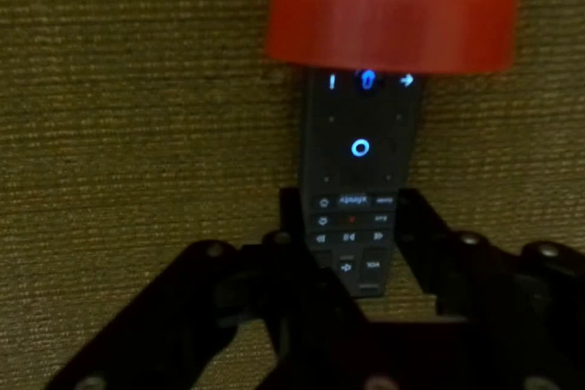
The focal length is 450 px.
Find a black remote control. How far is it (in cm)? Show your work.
Position in the image: (359, 128)
Edges: (300, 177), (401, 188)
Size in pixels = √((401 − 300)² + (188 − 177)²) = 102 px
True size ≈ 3.9 cm
Depth = focal length × true size ÷ size in pixels = 450 × 3.9 ÷ 102 = 17.2 cm
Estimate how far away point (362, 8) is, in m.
0.114
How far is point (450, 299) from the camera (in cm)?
11.7
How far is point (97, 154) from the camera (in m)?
0.186
